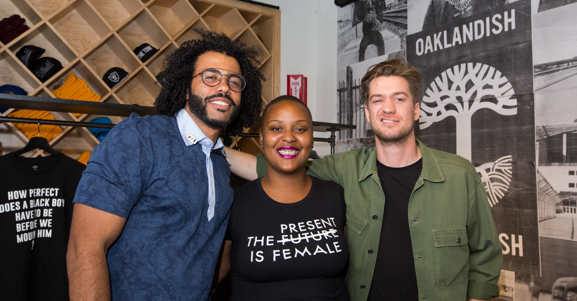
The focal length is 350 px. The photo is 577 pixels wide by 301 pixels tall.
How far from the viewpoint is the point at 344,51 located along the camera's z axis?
378 centimetres

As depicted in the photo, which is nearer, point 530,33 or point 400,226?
point 400,226

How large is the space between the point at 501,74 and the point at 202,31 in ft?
6.83

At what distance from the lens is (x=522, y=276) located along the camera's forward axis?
2.36m

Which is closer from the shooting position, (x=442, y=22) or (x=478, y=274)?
(x=478, y=274)

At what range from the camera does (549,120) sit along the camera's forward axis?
7.42ft

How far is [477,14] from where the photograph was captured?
266 cm

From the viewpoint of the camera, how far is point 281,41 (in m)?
3.87

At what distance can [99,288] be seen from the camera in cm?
105

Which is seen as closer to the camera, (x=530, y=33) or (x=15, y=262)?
(x=15, y=262)

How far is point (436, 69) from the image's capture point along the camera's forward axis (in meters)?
2.91

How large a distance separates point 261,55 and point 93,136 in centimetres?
179

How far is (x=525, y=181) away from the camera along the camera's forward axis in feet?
7.75

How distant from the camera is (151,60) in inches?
121

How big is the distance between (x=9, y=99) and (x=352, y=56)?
2.95m

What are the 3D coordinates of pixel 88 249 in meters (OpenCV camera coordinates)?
(-0.59, 0.29, 1.04)

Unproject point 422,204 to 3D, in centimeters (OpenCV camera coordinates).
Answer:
(57, 23, 151)

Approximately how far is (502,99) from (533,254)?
105 centimetres

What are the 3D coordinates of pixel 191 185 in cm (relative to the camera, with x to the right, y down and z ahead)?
(-35, 13, 127)

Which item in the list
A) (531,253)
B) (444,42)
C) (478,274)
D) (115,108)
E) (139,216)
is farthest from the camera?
(444,42)

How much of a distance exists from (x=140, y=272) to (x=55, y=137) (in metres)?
2.00

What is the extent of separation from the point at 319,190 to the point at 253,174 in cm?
40

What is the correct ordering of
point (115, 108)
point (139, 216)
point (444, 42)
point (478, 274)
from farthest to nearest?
point (444, 42), point (115, 108), point (478, 274), point (139, 216)
